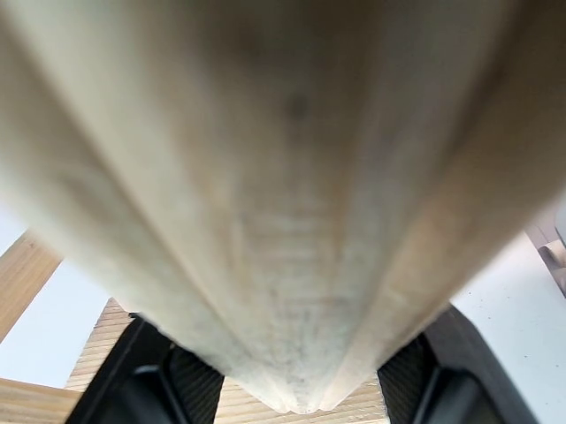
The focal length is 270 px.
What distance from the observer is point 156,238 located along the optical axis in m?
0.044

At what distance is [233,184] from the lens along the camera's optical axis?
0.036 meters

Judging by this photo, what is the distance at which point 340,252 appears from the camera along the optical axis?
0.147 feet

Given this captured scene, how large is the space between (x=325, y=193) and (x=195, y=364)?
5.2 cm

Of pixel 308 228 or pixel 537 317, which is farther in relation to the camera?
pixel 537 317

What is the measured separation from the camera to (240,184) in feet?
0.119

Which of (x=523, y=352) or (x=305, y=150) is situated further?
(x=523, y=352)

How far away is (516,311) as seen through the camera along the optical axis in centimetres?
22.2

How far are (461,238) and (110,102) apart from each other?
5.6 cm

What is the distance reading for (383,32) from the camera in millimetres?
28

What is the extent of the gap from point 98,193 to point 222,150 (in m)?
0.020

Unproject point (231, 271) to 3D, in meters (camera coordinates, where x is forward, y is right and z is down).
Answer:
(0.048, -0.011, 0.008)

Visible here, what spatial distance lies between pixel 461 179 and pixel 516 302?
26.1 cm

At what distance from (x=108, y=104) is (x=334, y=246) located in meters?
0.036

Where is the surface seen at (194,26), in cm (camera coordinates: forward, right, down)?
(2.8, -1.0, -2.1)

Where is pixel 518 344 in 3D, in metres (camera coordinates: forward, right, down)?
(0.203, 0.171, 0.087)

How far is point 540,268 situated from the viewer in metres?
0.248

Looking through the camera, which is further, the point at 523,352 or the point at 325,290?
the point at 523,352

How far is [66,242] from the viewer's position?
4.7 centimetres

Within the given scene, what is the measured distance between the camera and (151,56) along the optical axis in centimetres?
3.0
